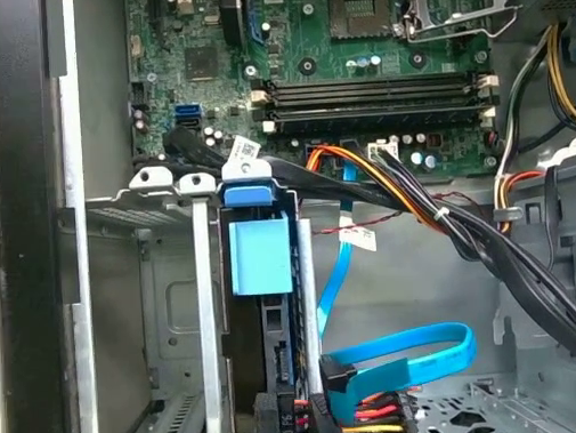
The black power plug at x=407, y=415 sits deeper in the scene than point x=55, y=294, by 3.1 cm.
The photo places the disk at x=274, y=344 at a depth of 16.6 cm.
Depth comparison of point x=502, y=307 and point x=217, y=366: the farther is point x=502, y=307.
Point x=13, y=274 sits 14.0 cm from the camera.
